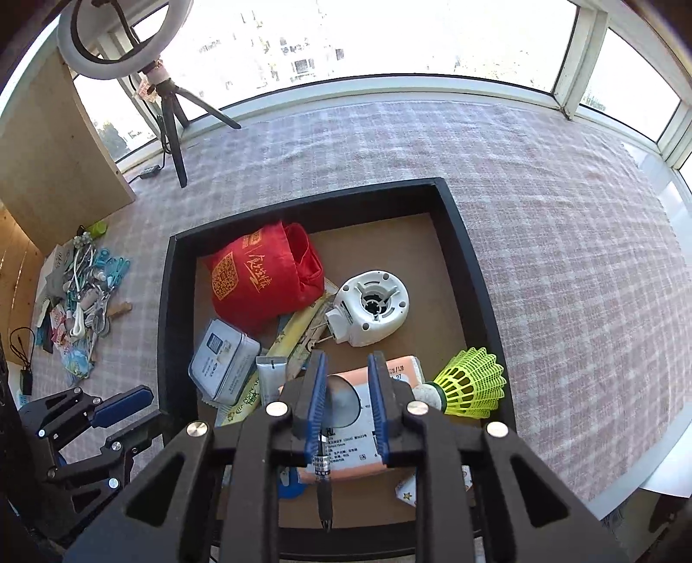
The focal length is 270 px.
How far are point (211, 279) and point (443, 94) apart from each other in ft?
1.65

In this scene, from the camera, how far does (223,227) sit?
0.27 metres

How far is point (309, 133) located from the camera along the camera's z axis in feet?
1.21

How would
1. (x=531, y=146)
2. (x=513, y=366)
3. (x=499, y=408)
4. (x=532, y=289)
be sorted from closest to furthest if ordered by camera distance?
(x=499, y=408) → (x=513, y=366) → (x=532, y=289) → (x=531, y=146)

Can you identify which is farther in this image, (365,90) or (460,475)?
(365,90)

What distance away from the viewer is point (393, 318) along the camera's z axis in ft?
0.67

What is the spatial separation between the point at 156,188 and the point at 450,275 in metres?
0.51

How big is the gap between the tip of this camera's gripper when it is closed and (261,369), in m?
0.12

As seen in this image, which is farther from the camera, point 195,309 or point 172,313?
point 195,309

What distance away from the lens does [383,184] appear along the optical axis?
25.6 cm

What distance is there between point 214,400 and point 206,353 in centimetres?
5.1

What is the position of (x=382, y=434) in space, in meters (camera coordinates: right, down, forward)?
(0.011, 0.045, 0.073)

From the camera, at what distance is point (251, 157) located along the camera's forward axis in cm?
36.4

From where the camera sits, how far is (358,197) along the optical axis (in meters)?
0.26

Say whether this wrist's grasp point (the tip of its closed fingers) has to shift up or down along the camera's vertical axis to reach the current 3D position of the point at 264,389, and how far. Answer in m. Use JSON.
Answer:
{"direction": "down", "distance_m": 0.049}

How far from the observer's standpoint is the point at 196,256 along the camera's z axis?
0.995 ft

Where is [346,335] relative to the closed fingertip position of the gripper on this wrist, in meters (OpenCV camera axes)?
(-0.002, 0.002, 0.090)

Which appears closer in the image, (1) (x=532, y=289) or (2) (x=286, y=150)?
(1) (x=532, y=289)

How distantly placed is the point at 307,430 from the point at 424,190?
9.99 inches

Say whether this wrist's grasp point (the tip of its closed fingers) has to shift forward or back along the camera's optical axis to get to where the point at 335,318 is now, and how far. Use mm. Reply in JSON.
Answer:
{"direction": "forward", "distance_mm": 92}

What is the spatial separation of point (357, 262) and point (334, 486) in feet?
0.75

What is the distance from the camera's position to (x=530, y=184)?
295 mm

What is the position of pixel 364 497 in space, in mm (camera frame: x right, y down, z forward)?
(17, 196, 193)

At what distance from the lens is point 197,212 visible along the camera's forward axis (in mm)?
338

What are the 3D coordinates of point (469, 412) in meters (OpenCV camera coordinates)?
(0.092, 0.093, 0.170)

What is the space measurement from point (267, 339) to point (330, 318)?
0.08 m

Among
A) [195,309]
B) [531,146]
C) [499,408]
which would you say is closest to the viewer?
[499,408]
